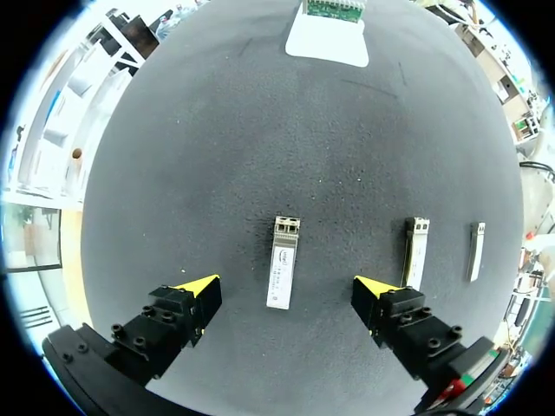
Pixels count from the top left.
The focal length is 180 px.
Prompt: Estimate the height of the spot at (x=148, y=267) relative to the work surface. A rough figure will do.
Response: 0 cm.

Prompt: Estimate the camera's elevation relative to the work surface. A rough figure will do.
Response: 11 cm.

